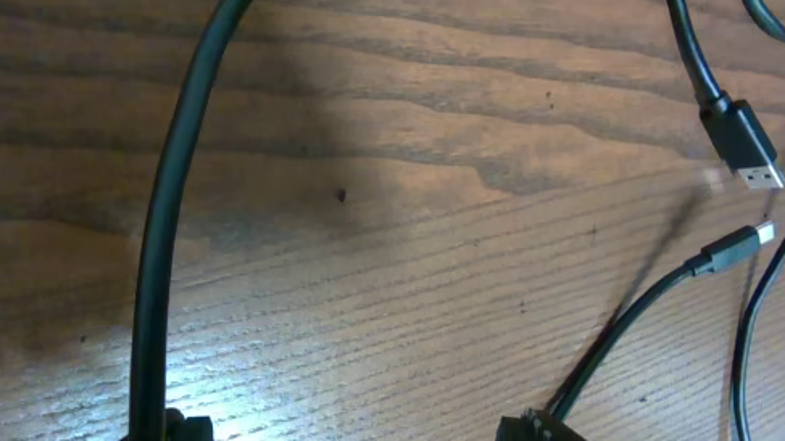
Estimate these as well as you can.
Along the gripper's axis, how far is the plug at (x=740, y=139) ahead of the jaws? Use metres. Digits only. 0.126
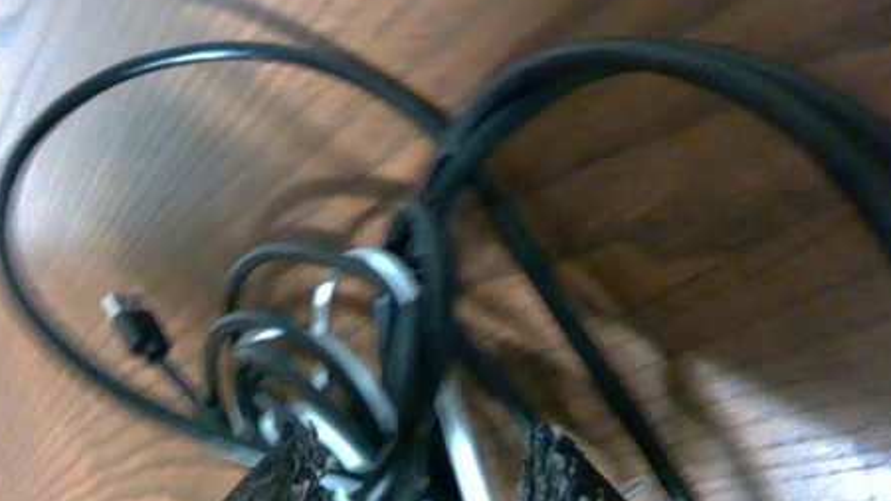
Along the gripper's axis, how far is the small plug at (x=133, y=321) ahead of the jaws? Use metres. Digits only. 0.107
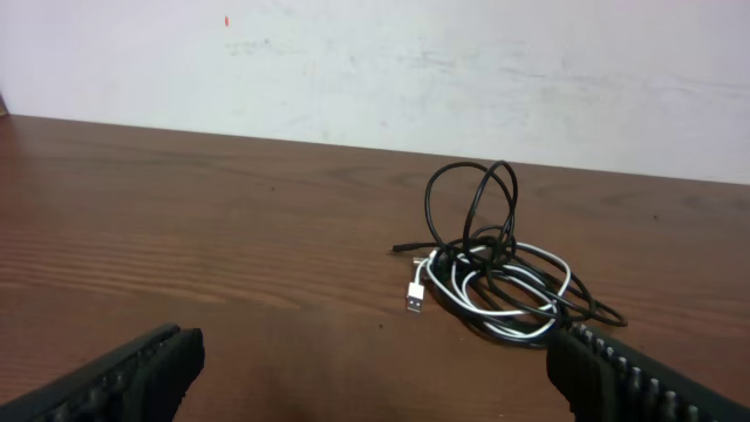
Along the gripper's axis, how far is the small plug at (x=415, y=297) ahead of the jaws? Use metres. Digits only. 0.192
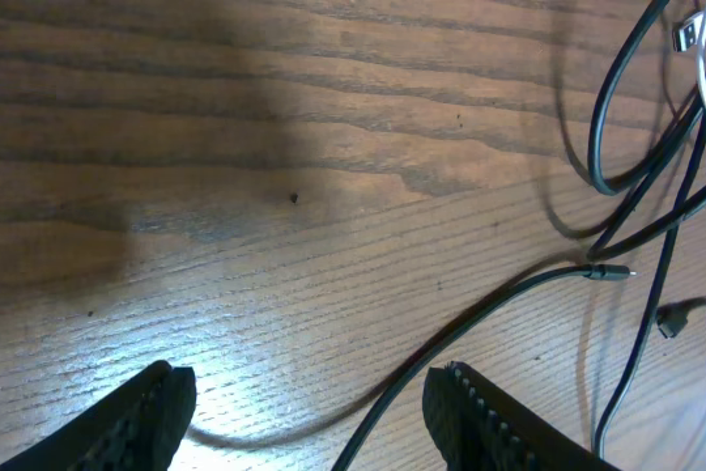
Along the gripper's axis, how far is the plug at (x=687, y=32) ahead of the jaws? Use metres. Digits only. 0.185
